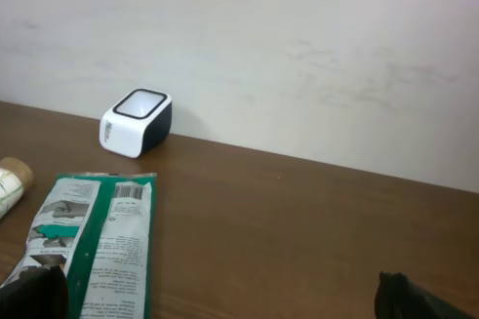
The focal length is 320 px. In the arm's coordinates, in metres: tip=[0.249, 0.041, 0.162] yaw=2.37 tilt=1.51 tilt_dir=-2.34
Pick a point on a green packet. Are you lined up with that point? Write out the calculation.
Green packet: pixel (91, 232)
Going straight down, the gripper lands: below the picture
Error right in the picture ≈ -0.118 m
Error up in the picture ≈ 0.199 m
Picture right, in the arm's axes = (cos(yaw), sin(yaw)) = (cos(2.37), sin(2.37)) = (-0.717, 0.697)
Picture up, in the arm's axes = (-sin(yaw), cos(yaw)) = (-0.697, -0.717)
Move = error right · picture right + error up · picture up = -0.118 · (-0.717, 0.697) + 0.199 · (-0.697, -0.717) = (-0.054, -0.225) m
New position = tip + move = (0.249, 0.041) + (-0.054, -0.225) = (0.195, -0.184) m
Distance to move = √((-0.054)² + (-0.225)²) = 0.231 m
Lined up (within 0.02 m)? 0.231 ≥ 0.02, so no
